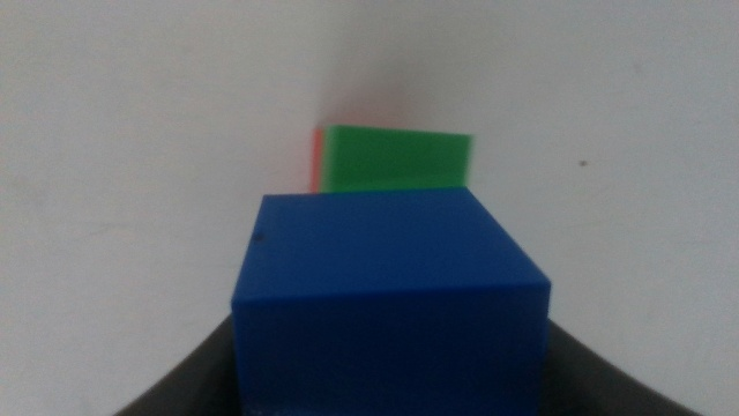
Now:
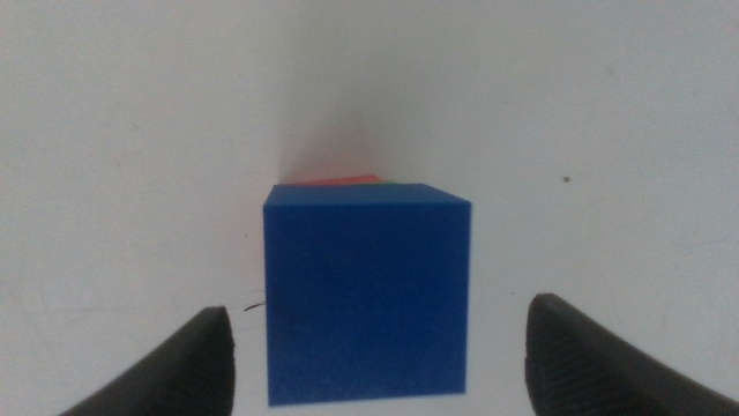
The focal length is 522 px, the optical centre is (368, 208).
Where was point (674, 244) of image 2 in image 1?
[671, 239]
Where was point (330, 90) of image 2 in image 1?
[375, 43]
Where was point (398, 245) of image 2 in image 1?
moved
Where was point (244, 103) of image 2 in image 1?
[290, 42]
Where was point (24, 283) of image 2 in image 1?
[48, 188]
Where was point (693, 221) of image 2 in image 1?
[690, 219]
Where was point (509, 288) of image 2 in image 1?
hidden
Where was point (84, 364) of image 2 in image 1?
[96, 279]
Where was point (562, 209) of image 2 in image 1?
[575, 191]
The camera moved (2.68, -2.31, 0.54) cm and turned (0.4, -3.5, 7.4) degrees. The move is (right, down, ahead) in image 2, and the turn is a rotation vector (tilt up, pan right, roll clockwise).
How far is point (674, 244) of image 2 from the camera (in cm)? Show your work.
Match in image 1: (671, 239)
Lens distortion: small
Corrected for the turn = (671, 239) rotated by (-0.4, 3.5, -7.4) degrees = (717, 201)
Parallax in x = 717 − 674 = 43 px
Pixels from centre = 717 − 368 = 349 px
Depth = (focal length × move right − pixels from centre × move ahead) / parallax = (522 × 2.68 − 349 × 0.54) / 43 = (1398.96 − 188.46) / 43 = 1210.5 / 43 = 28.2 cm
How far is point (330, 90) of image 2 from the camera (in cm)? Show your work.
Match in image 1: (375, 43)
Lens distortion: small
Corrected for the turn = (375, 43) rotated by (-0.4, 3.5, -7.4) degrees = (386, 45)
Parallax in x = 386 − 330 = 56 px
Pixels from centre = 386 − 368 = 18 px
Depth = (focal length × move right − pixels from centre × move ahead) / parallax = (522 × 2.68 − 18 × 0.54) / 56 = (1398.96 − 9.72) / 56 = 1389.24 / 56 = 24.8 cm
